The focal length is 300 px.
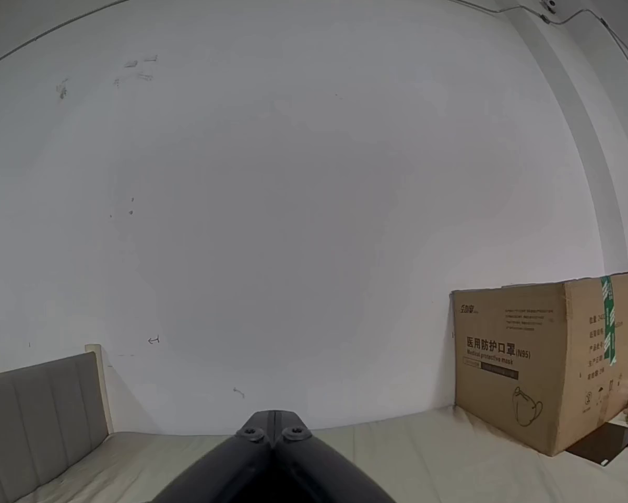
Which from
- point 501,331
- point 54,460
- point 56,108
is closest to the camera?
point 54,460

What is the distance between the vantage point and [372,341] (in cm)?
113.6

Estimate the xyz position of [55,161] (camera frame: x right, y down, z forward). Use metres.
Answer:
(-1.297, -0.517, 1.088)

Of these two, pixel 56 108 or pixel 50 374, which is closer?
pixel 50 374

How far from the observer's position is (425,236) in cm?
124.4

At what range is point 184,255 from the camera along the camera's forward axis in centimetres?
109.9

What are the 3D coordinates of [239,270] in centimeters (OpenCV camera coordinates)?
(-28.8, 7.1, 111.7)

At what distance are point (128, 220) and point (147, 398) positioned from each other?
0.762 meters

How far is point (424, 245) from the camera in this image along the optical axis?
4.057ft

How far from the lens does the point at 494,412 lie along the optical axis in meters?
0.853

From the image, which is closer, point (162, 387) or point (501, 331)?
point (501, 331)

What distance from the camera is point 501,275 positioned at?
126.8 cm

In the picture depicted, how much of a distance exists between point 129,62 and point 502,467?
2.367 meters

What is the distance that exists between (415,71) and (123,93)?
155.4 cm

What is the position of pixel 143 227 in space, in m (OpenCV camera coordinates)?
(-0.705, -0.113, 1.096)

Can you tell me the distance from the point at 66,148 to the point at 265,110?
1050 millimetres

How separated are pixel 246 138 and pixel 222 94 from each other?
0.956 feet

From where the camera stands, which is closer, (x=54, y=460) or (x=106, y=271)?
(x=54, y=460)

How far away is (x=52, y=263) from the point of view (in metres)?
1.003

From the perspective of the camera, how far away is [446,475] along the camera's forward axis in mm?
594

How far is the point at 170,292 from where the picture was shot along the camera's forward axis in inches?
41.98

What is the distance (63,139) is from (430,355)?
209.0 cm

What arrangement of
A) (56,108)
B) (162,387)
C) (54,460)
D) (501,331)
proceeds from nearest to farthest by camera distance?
(54,460) → (501,331) → (162,387) → (56,108)
